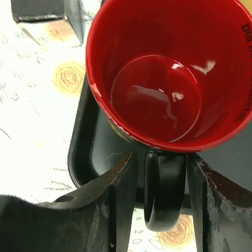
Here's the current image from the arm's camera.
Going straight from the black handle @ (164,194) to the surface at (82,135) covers 11.1 centimetres.
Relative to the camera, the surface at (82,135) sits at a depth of 21.4 centimetres.
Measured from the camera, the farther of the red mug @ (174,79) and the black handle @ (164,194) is the red mug.
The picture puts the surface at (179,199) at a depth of 12.8 centimetres.
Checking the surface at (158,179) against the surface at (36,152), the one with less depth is the surface at (158,179).
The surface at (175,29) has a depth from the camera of 14.5 centimetres.
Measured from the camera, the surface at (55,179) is 22.4 centimetres away.
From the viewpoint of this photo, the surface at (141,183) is 21.6 centimetres away.
